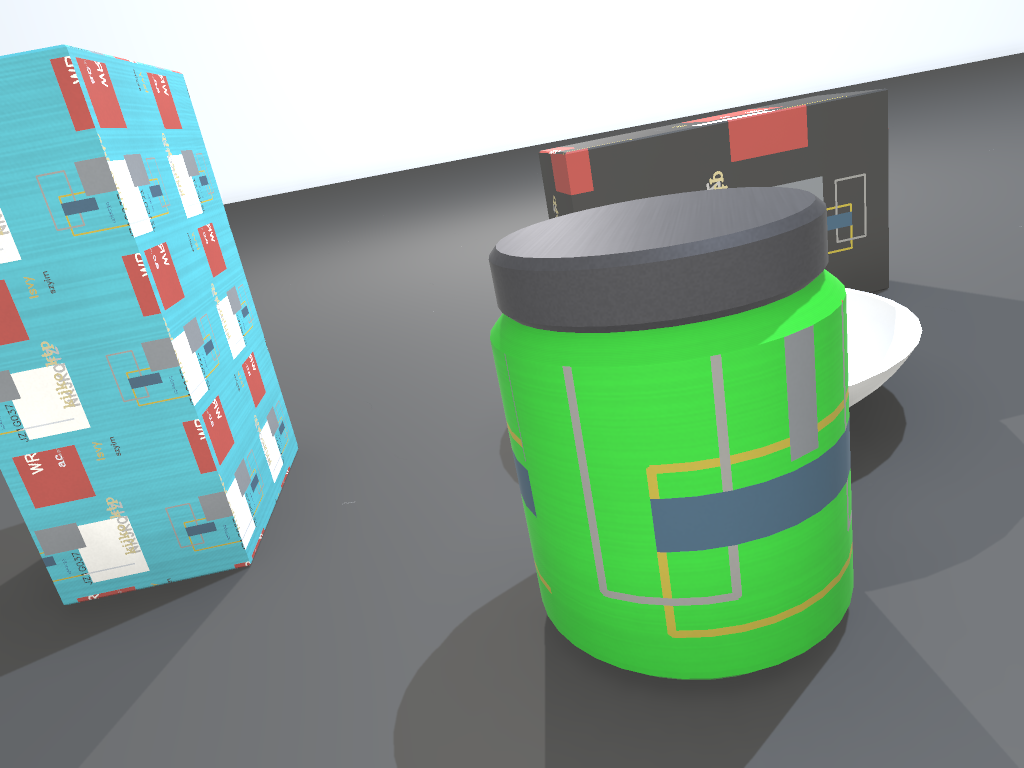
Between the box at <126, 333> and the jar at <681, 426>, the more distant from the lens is the box.
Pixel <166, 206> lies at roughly 240 millimetres from the camera.
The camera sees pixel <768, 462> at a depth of 141 millimetres.
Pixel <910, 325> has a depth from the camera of 262 millimetres.
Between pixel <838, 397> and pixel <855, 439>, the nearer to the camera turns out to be pixel <838, 397>.
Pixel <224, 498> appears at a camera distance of 239 millimetres.
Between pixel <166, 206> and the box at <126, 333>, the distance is 48 millimetres.
